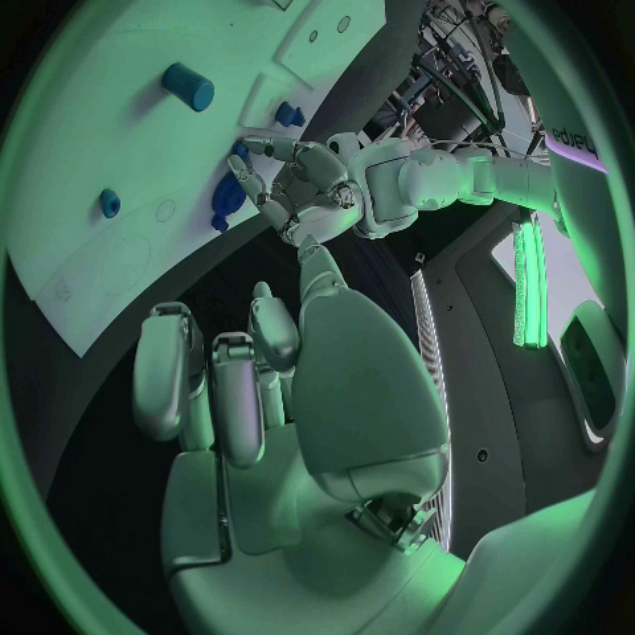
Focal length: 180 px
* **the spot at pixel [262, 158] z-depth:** 22.7 centimetres
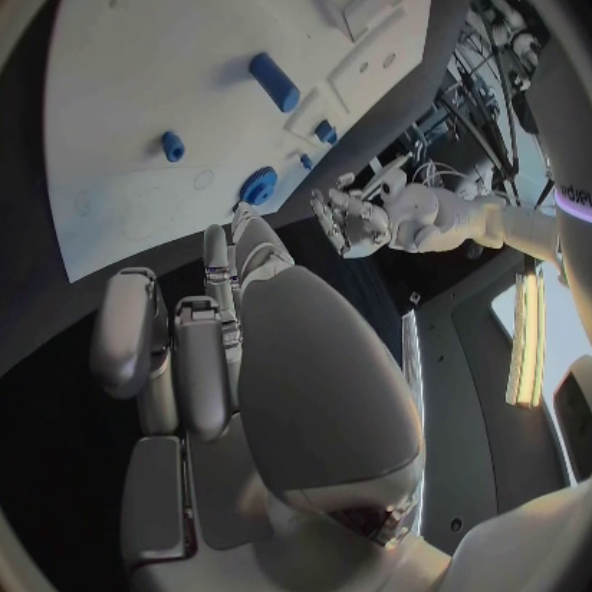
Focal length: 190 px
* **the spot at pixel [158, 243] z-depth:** 20.5 centimetres
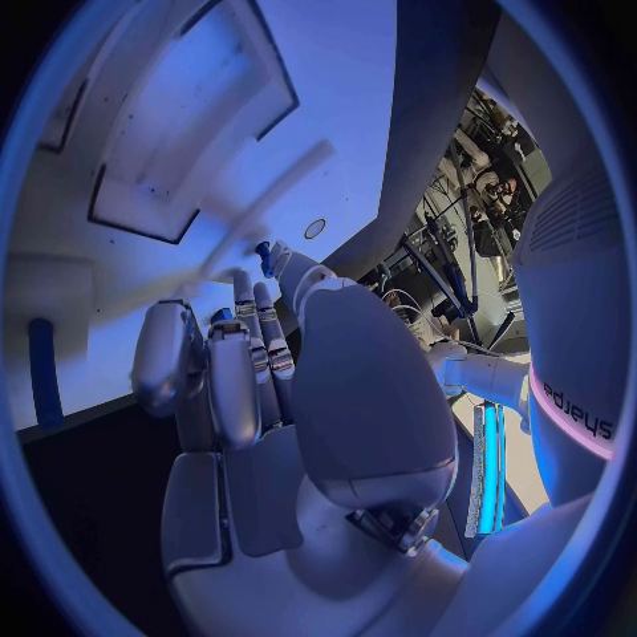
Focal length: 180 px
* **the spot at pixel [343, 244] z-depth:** 25.7 centimetres
